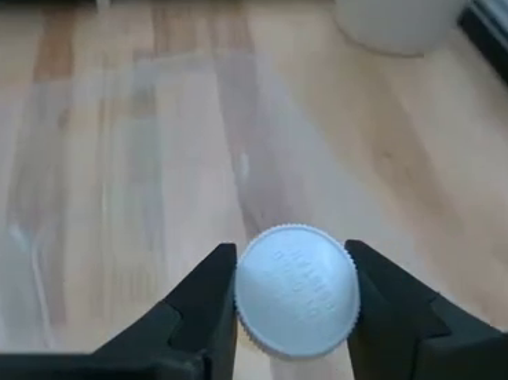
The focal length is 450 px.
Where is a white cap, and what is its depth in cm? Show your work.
Position in the image: (298, 292)
Opposite edges: (297, 225), (297, 357)
Span in pixels = 357 - 225 = 132 px
True span ≈ 2.5 cm
Depth = focal length · true span / span in pixels = 450 · 2.5 / 132 = 8.5 cm
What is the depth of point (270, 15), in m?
0.387
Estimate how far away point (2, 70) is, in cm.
32.0
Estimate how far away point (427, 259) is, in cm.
24.5
